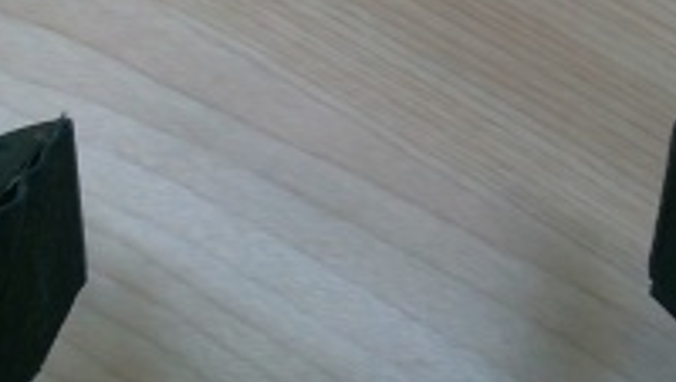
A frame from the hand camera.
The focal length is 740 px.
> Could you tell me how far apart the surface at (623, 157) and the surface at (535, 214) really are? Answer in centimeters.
~1.9 cm
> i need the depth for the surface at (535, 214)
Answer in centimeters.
~12.4 cm
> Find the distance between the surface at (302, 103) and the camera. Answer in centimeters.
~12.9 cm
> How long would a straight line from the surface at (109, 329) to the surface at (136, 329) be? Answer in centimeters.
~0.4 cm
